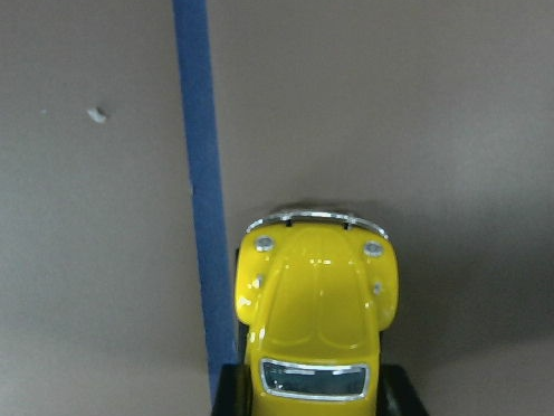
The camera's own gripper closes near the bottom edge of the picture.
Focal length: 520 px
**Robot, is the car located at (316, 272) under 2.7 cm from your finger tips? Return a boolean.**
False

